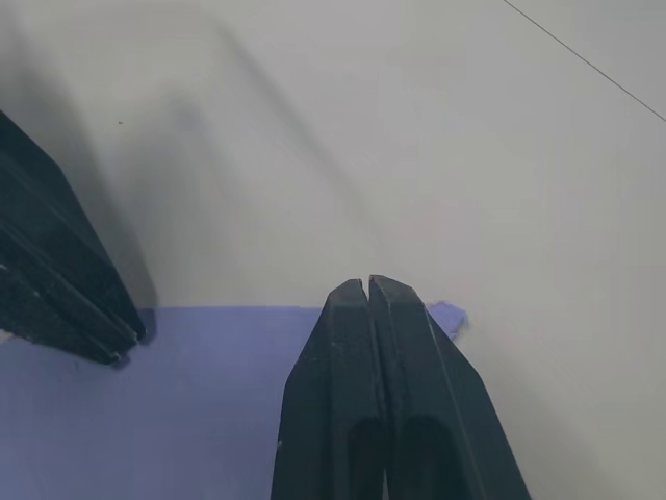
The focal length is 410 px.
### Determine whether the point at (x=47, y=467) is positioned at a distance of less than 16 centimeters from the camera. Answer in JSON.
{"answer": true}

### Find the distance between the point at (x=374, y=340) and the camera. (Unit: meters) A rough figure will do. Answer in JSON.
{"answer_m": 0.07}

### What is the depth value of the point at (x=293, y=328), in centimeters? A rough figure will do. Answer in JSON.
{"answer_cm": 10}

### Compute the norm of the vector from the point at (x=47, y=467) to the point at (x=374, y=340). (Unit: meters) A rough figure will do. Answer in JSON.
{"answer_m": 0.07}

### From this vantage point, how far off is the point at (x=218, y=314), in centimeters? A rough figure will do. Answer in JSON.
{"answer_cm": 10}

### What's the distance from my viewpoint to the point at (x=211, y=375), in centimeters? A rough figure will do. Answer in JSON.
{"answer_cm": 9}

